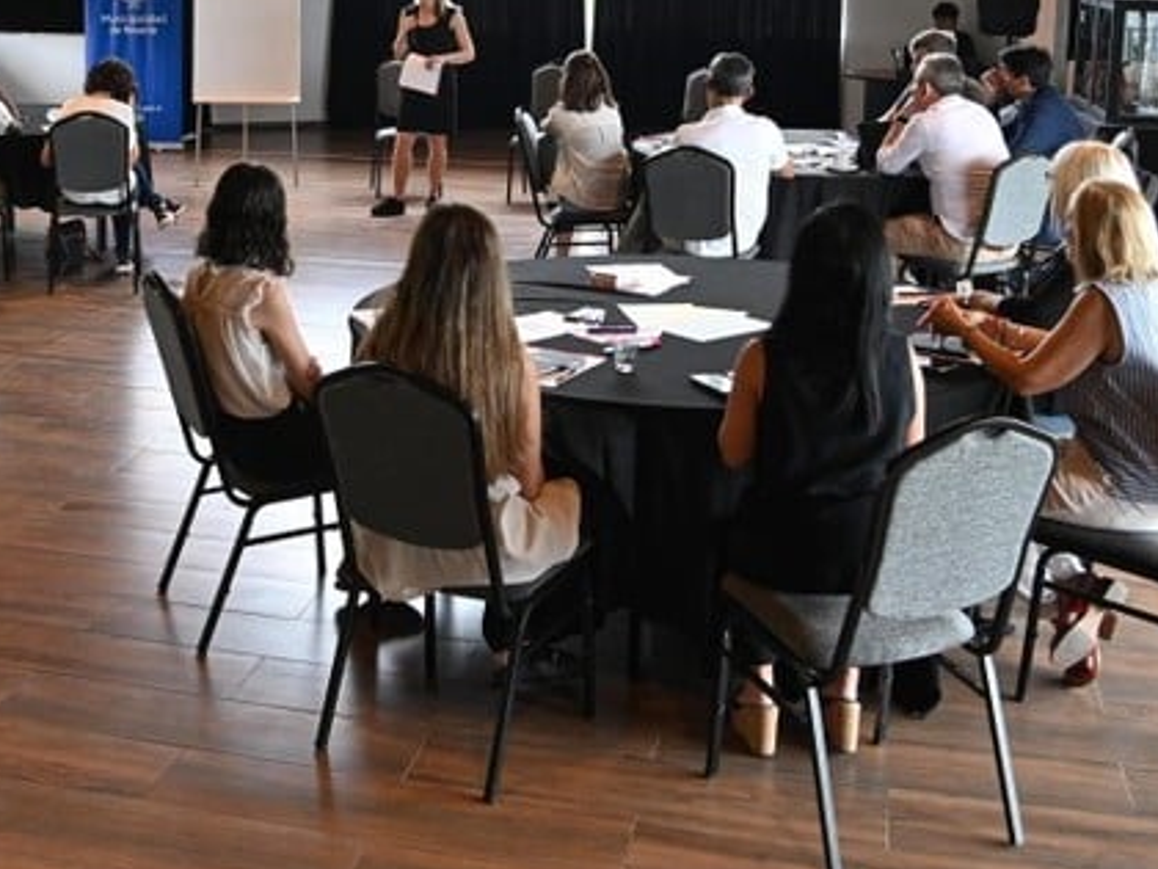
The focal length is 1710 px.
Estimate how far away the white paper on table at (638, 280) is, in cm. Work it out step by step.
Edges: (589, 280), (688, 280)
Real span: about 28.4 cm
Span in pixels = 688 - 589 = 99 px
Depth = focal length * real span / span in pixels = 1710 * 28.4 / 99 = 490.5 cm
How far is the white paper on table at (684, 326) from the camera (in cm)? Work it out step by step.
Edges: (619, 307), (765, 328)
Real span: about 38.0 cm
Span in pixels = sqrt((765 - 619)^2 + (328 - 307)^2) = 148 px
Depth = focal length * real span / span in pixels = 1710 * 38.0 / 148 = 439.1 cm
